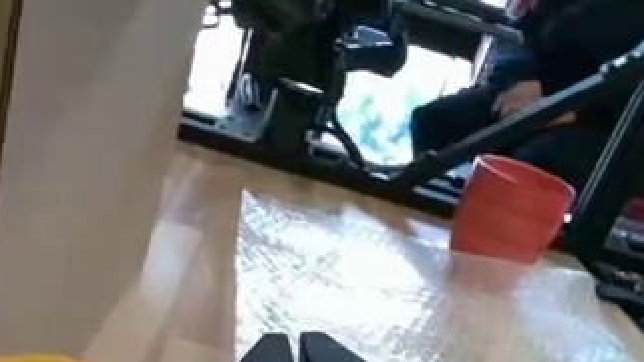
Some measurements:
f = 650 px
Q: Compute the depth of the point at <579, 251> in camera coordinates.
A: Approximately 82.1 centimetres.
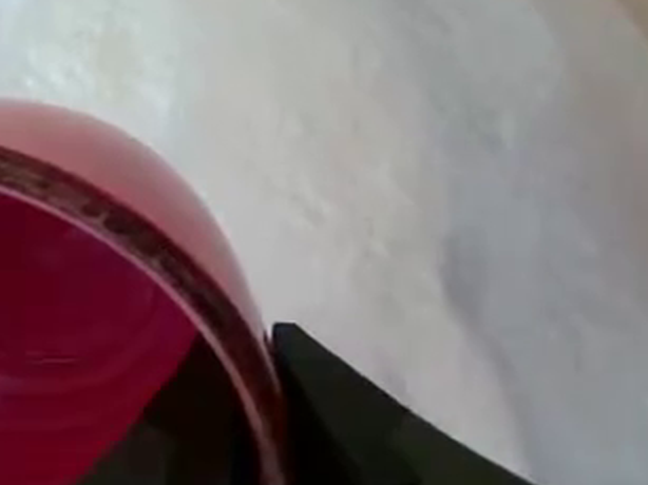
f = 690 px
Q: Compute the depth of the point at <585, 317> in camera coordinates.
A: Approximately 24.3 centimetres.
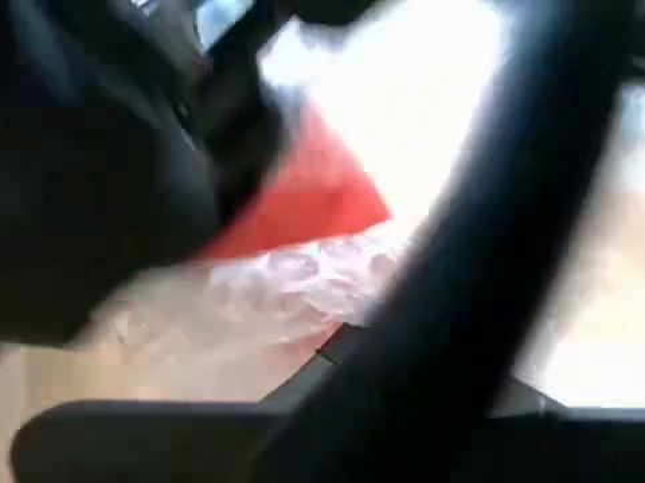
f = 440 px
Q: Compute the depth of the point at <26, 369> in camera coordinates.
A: Approximately 32.1 centimetres.
